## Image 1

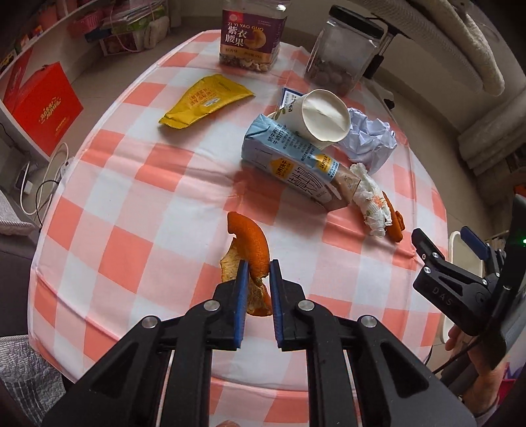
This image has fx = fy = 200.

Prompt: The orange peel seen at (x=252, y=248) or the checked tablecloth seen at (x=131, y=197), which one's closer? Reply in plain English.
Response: Going with the orange peel.

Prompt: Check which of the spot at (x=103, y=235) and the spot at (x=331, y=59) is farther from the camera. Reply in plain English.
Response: The spot at (x=331, y=59).

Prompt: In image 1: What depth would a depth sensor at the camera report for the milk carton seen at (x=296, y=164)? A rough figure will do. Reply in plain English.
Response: 181 mm.

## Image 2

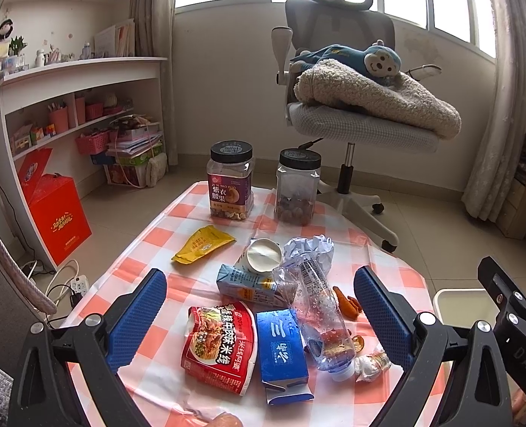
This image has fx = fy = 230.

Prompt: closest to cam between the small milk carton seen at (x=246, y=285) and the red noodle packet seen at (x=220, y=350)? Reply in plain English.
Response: The nearer one is the red noodle packet.

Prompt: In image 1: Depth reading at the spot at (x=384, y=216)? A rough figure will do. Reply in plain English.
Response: Maybe 200 mm.

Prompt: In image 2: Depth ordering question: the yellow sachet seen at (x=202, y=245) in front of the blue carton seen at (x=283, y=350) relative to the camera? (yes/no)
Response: No

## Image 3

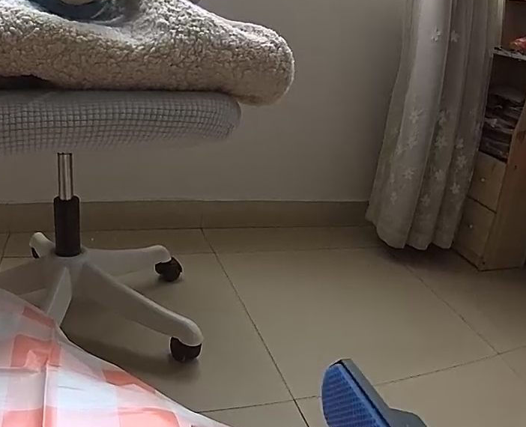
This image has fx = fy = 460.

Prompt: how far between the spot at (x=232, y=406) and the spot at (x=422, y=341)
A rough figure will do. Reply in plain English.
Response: My estimate is 526 mm.

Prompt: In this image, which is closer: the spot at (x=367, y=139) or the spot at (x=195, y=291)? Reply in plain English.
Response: That's the spot at (x=195, y=291).

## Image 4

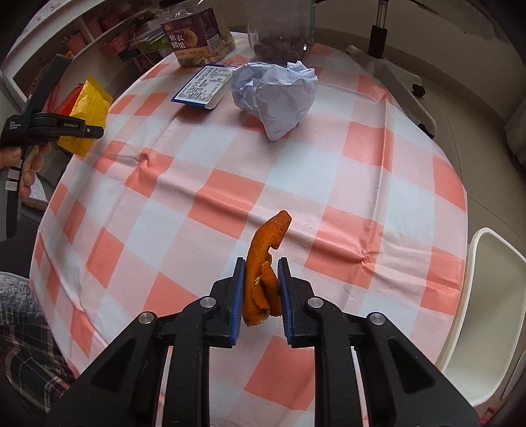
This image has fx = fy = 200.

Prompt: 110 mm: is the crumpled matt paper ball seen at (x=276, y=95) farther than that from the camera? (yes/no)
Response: Yes

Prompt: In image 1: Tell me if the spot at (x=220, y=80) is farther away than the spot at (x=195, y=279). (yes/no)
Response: Yes

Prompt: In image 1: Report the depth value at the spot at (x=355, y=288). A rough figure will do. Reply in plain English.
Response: About 201 mm.

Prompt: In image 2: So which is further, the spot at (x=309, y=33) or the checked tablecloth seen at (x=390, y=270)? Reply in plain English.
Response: That would be the spot at (x=309, y=33).

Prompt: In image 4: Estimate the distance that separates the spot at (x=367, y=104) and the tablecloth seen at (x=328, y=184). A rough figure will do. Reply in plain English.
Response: Around 132 mm, point to point.

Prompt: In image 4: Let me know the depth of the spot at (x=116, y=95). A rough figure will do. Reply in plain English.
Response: 884 mm or so.

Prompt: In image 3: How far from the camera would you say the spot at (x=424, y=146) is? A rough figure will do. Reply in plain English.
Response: That's 1312 mm.

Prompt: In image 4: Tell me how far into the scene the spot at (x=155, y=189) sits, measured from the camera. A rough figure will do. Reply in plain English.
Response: Around 192 mm.

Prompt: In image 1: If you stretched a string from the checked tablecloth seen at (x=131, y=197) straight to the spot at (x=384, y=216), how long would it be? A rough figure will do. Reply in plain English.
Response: Looks like 285 mm.

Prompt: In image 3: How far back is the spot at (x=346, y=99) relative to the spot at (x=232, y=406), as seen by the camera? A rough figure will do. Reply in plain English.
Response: I'd say 734 mm.

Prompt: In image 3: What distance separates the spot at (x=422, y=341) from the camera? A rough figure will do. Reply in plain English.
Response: 1046 mm.

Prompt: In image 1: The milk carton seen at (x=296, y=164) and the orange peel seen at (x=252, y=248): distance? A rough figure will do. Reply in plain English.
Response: About 95 mm.

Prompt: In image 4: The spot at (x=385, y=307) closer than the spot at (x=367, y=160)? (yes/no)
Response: Yes

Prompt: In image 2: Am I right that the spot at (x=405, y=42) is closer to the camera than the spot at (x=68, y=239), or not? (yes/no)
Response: No

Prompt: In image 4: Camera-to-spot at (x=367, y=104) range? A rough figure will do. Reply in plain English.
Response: The spot at (x=367, y=104) sits about 198 mm away.

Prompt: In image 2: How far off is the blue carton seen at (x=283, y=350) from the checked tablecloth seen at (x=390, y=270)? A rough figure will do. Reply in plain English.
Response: My estimate is 291 mm.

